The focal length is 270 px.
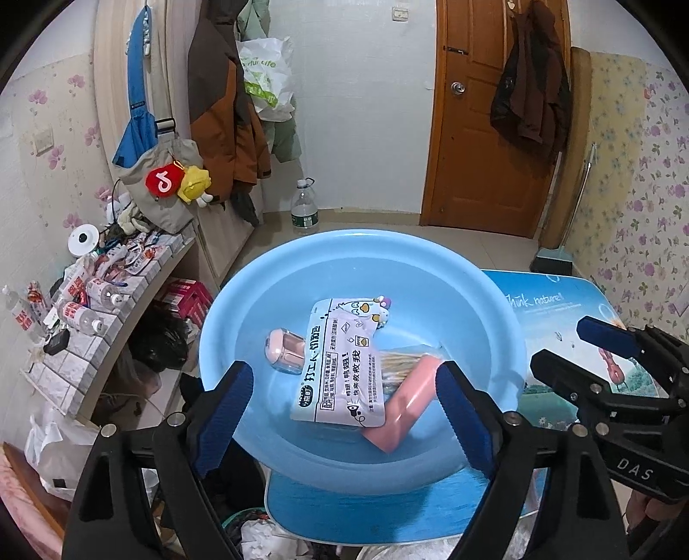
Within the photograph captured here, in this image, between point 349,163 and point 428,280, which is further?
point 349,163

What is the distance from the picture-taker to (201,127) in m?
0.616

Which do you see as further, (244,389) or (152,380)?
(152,380)

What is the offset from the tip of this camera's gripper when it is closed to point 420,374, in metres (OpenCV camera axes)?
(0.061, 0.030, 0.063)

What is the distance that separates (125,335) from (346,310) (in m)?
0.620

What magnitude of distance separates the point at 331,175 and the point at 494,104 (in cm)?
101.4

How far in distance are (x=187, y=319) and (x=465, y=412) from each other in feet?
3.155

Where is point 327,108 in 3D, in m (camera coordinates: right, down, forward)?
(-0.081, -0.937, 1.110)

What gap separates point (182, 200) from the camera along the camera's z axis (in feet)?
2.173

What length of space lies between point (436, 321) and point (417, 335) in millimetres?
29

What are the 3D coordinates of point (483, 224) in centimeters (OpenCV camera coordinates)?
(90.3, -43.9, 149.6)

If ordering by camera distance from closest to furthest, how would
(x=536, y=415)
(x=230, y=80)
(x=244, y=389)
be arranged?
(x=244, y=389), (x=536, y=415), (x=230, y=80)

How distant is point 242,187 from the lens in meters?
0.851

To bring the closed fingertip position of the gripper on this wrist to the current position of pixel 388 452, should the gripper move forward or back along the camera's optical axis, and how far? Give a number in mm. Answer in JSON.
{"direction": "forward", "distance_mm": 42}

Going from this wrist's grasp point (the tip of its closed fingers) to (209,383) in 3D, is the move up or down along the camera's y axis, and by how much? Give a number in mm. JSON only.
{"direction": "down", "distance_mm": 22}

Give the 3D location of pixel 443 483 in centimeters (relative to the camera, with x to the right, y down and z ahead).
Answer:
(8.3, 15.8, 16.5)

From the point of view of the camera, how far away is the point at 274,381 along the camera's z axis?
233mm

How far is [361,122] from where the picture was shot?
1.159 metres

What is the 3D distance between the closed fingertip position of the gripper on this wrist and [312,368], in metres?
0.088

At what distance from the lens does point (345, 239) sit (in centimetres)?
27.6

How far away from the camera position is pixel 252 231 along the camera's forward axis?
136.8 cm

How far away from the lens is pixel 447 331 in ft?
0.834

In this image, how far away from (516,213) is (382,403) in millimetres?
1754

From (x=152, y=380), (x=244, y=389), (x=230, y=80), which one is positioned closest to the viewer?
(x=244, y=389)

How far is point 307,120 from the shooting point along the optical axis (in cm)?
115.8

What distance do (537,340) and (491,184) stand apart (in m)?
1.403

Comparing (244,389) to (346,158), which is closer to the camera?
(244,389)
